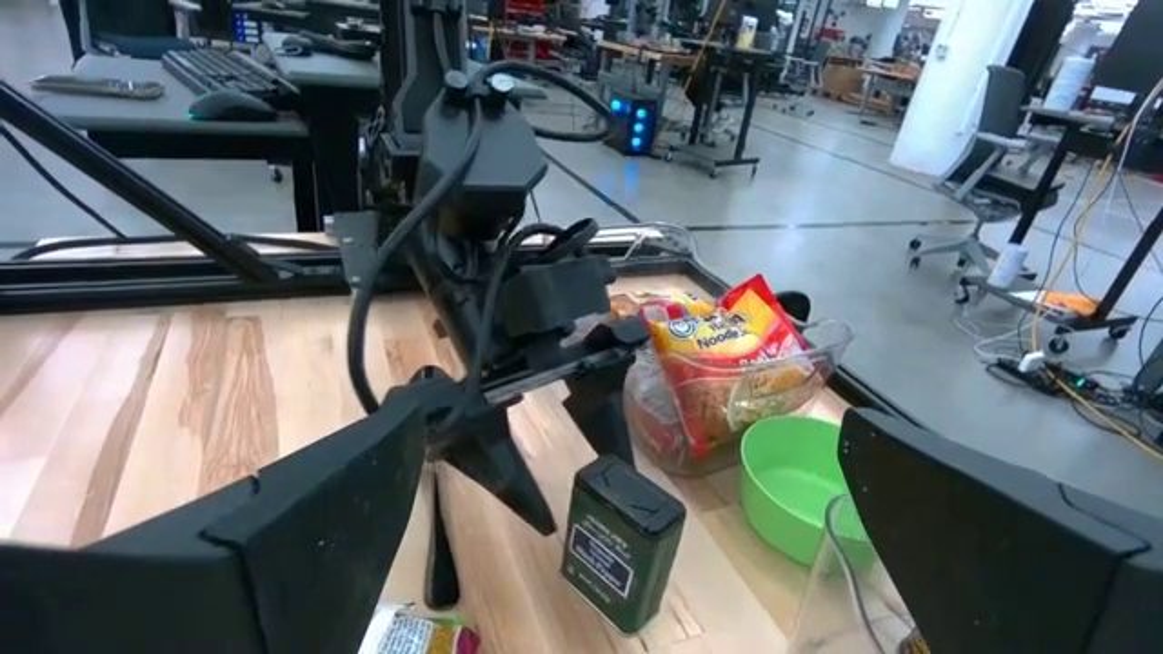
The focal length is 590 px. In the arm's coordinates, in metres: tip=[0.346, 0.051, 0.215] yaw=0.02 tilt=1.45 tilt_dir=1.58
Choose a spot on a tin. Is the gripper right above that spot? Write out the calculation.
Tin: pixel (620, 542)
Where the gripper would land: below the image
Gap right in the image ≈ 0.027 m
Gap up in the image ≈ 0.132 m
Image right, in the arm's axes = (cos(yaw), sin(yaw)) = (cos(0.02), sin(0.02)) = (1.000, 0.020)
Image up, in the arm's axes = (-sin(yaw), cos(yaw)) = (-0.020, 1.000)
Move = gap right · image right + gap up · image up = 0.027 · (1.000, 0.020) + 0.132 · (-0.020, 1.000) = (0.024, 0.133) m
Target = tip + move = (0.346, 0.051) + (0.024, 0.133) = (0.370, 0.184) m
Distance to move = √(0.024² + 0.133²) = 0.135 m
Lined up (within 0.02 m)? 0.135 ≥ 0.02, so no
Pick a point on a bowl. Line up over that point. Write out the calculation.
Bowl: pixel (798, 489)
Where the gripper would land: below the image
Gap right in the image ≈ 0.176 m
Gap up in the image ≈ 0.249 m
Image right, in the arm's axes = (cos(yaw), sin(yaw)) = (cos(0.02), sin(0.02)) = (1.000, 0.020)
Image up, in the arm's axes = (-sin(yaw), cos(yaw)) = (-0.020, 1.000)
Move = gap right · image right + gap up · image up = 0.176 · (1.000, 0.020) + 0.249 · (-0.020, 1.000) = (0.171, 0.253) m
Target = tip + move = (0.346, 0.051) + (0.171, 0.253) = (0.517, 0.304) m
Distance to move = √(0.171² + 0.253²) = 0.305 m
Lined up to begin with (within 0.02 m)? 0.305 ≥ 0.02, so no
